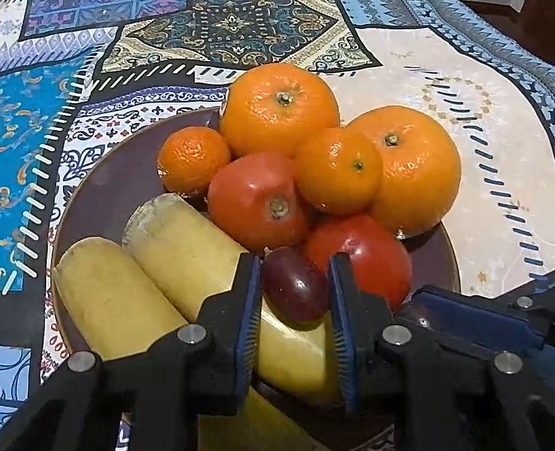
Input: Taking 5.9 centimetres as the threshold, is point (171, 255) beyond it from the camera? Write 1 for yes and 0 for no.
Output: 1
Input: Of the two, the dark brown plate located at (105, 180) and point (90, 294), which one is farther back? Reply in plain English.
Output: Ranking the dark brown plate located at (105, 180) and point (90, 294) by depth, the farther comes out as the dark brown plate located at (105, 180).
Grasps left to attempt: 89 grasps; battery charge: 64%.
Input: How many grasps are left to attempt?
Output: There are 89 grasps left to attempt.
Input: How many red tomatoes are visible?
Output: There are two red tomatoes visible.
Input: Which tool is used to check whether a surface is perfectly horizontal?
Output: A spirit level.
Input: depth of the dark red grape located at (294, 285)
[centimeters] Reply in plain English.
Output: From where the picture was taken, the dark red grape located at (294, 285) is about 11.9 centimetres away.
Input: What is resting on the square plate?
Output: The plate is round; it holds produce.
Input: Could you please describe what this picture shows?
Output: A gripper holds a dark red, grape-like object above a round brown plate of orange citrus fruits, red tomatoes and long yellow produce, set on a patterned cloth.
